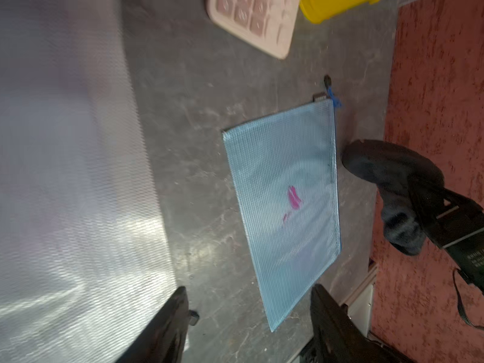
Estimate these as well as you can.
Is the grey cloth near x=384, y=163 to your left, gripper-wise?
Answer:
No.
What is the depth gap between the gripper fingertips and the grey cloth near x=384, y=163, along the approach direction only?
Answer:
About 10.2 in.
